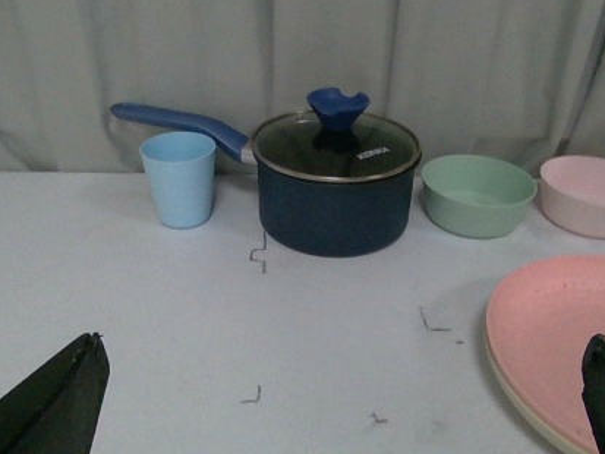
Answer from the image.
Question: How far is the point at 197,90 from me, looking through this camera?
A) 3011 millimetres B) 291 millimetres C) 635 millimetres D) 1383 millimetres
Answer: C

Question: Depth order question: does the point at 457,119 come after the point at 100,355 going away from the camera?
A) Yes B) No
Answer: A

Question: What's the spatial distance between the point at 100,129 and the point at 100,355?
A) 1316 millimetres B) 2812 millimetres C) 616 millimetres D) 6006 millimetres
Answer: C

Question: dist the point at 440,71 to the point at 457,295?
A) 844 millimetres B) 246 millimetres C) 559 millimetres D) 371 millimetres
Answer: B

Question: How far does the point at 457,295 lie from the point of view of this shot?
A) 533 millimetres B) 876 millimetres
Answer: A

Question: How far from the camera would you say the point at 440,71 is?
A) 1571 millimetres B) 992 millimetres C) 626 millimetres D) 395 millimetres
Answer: C

